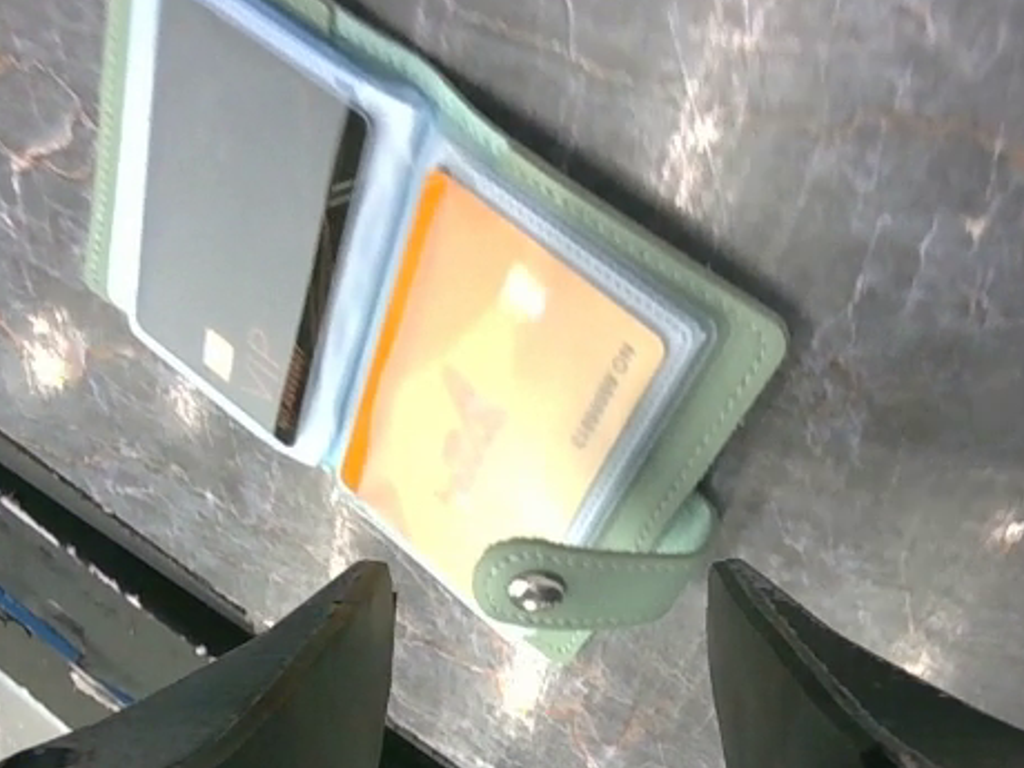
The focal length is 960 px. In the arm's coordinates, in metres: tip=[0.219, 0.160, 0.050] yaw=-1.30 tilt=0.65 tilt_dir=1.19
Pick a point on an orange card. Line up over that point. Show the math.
Orange card: pixel (510, 410)
Where the gripper would land: (659, 475)
Offset right in the picture: about -0.029 m
Offset up in the picture: about 0.008 m
Picture right, in the arm's axes = (cos(yaw), sin(yaw)) = (cos(-1.30), sin(-1.30)) = (0.267, -0.964)
Picture up, in the arm's axes = (-sin(yaw), cos(yaw)) = (0.964, 0.267)
Move = offset right * picture right + offset up * picture up = -0.029 * (0.267, -0.964) + 0.008 * (0.964, 0.267) = (0.000, 0.030) m
Goal = tip + move = (0.219, 0.160) + (0.000, 0.030) = (0.219, 0.190) m
Length of the move = sqrt(0.000^2 + 0.030^2) = 0.030 m
Lined up to begin with (within 0.02 m)? 0.030 >= 0.02, so no
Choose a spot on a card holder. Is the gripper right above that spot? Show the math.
Card holder: pixel (744, 355)
Where the gripper would land: (659, 475)
Offset right in the picture: about 0.015 m
Offset up in the picture: about 0.027 m
Picture right, in the arm's axes = (cos(yaw), sin(yaw)) = (cos(-1.30), sin(-1.30)) = (0.267, -0.964)
Picture up, in the arm's axes = (-sin(yaw), cos(yaw)) = (0.964, 0.267)
Move = offset right * picture right + offset up * picture up = 0.015 * (0.267, -0.964) + 0.027 * (0.964, 0.267) = (0.030, -0.007) m
Goal = tip + move = (0.219, 0.160) + (0.030, -0.007) = (0.249, 0.153) m
Length of the move = sqrt(0.030^2 + (-0.007)^2) = 0.031 m
Lined up (within 0.02 m)? 0.031 >= 0.02, so no
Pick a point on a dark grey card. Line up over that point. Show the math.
Dark grey card: pixel (232, 210)
Where the gripper would land: (659, 475)
Offset right in the picture: about -0.096 m
Offset up in the picture: about 0.038 m
Picture right, in the arm's axes = (cos(yaw), sin(yaw)) = (cos(-1.30), sin(-1.30)) = (0.267, -0.964)
Picture up, in the arm's axes = (-sin(yaw), cos(yaw)) = (0.964, 0.267)
Move = offset right * picture right + offset up * picture up = -0.096 * (0.267, -0.964) + 0.038 * (0.964, 0.267) = (0.011, 0.103) m
Goal = tip + move = (0.219, 0.160) + (0.011, 0.103) = (0.230, 0.263) m
Length of the move = sqrt(0.011^2 + 0.103^2) = 0.104 m
Lined up to begin with (within 0.02 m)? 0.104 >= 0.02, so no
